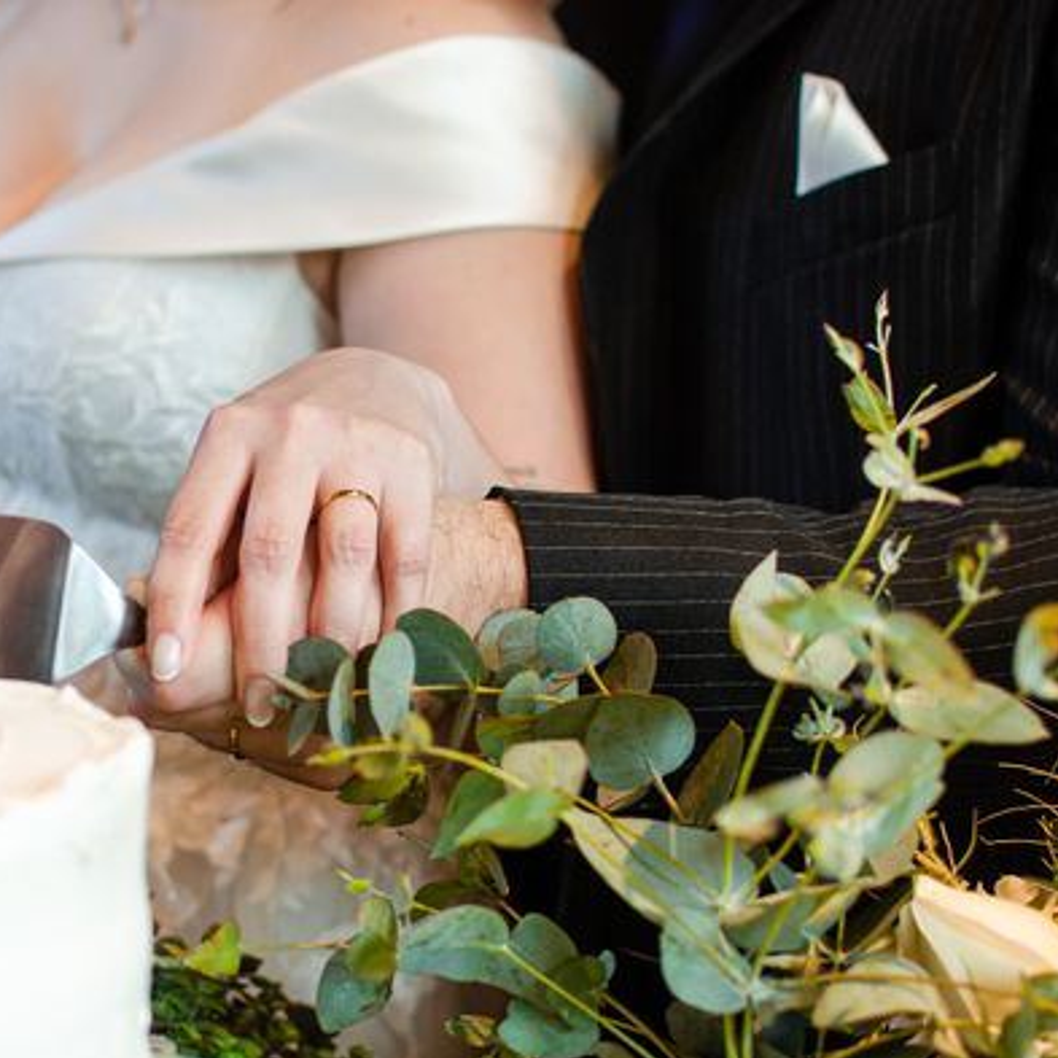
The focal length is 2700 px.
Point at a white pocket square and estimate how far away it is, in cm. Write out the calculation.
Position in the image: (833, 135)
Edge pixels: (822, 76), (835, 181)
Size in pixels = sqrt((835 - 822)^2 + (181 - 76)^2) = 106 px
True size ≈ 5.2 cm
Distance = focal length * true size / size in pixels = 2700 * 5.2 / 106 = 132.5 cm
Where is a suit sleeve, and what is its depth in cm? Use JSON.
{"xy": [733, 537], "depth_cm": 108.4}
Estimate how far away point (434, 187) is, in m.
1.40
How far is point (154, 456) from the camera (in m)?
1.44
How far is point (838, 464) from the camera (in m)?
1.32
